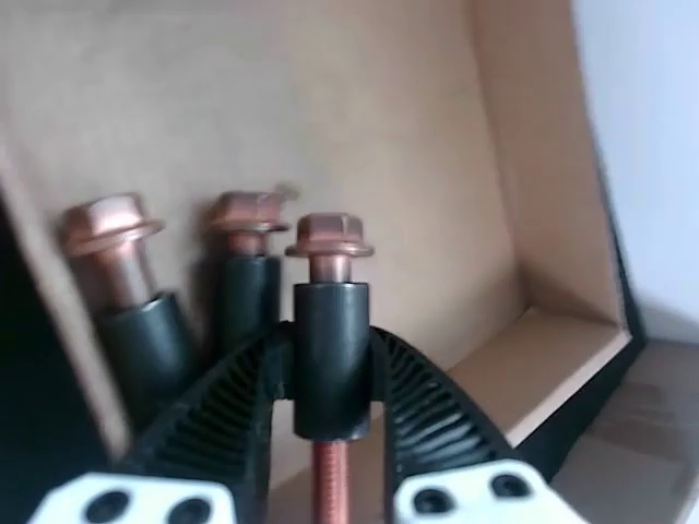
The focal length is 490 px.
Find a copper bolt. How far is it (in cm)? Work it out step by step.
Location: (107, 228)
Edge pixels: (113, 195), (113, 306)
Size in the image = 306 - 195 = 111 px
Actual size ≈ 2.6 cm
Depth = focal length · actual size / size in the image = 490 · 2.6 / 111 = 11.5 cm
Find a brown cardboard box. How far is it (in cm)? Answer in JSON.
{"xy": [430, 119], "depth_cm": 17.8}
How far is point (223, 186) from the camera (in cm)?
13.8
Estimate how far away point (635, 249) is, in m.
0.246
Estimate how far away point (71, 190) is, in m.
0.118
